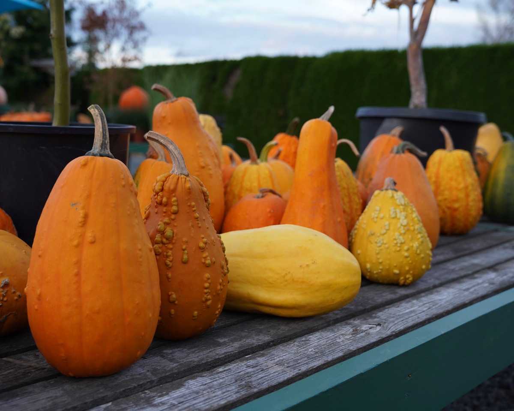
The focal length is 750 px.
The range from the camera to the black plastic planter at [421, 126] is 1.506 m.
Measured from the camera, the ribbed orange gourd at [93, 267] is 0.681 m away.
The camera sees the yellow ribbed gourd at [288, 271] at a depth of 0.849 m.
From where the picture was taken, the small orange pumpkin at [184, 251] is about 0.751 m away.
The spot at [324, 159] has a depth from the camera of 0.991 m.
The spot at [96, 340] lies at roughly 0.683 m from the camera.
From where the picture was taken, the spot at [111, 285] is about 0.685 m away.
